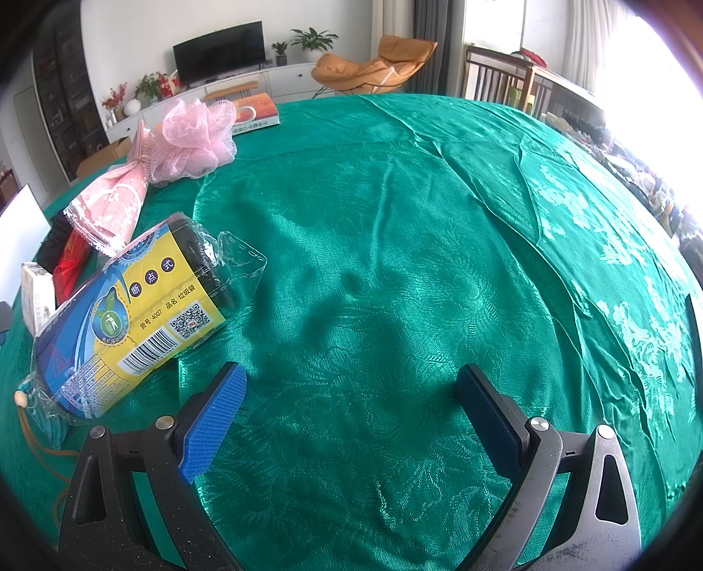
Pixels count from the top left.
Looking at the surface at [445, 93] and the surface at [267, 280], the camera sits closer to the surface at [267, 280].
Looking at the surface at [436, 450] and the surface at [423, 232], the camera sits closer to the surface at [436, 450].
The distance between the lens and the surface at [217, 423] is 8.0 cm.
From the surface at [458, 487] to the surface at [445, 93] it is 268.7 cm.
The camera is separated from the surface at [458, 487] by 8.0 cm.
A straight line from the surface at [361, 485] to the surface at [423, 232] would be 14.4 cm long.
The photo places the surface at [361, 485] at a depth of 8.4 cm.
